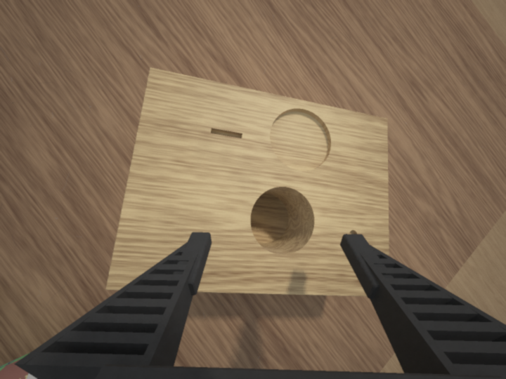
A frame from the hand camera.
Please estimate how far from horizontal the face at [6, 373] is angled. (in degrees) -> 64°
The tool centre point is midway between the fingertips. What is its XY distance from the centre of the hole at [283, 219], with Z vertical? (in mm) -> 19 mm
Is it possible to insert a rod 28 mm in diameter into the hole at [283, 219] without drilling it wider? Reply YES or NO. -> YES
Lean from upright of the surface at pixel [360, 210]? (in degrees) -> 90°
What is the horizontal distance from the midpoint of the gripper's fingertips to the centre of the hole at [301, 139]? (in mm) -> 79 mm
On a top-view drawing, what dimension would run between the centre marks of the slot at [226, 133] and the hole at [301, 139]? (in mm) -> 59 mm
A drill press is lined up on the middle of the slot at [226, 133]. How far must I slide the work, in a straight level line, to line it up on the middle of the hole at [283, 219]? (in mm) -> 76 mm
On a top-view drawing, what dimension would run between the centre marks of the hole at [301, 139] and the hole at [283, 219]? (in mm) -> 65 mm
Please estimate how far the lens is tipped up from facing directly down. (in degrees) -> 13°
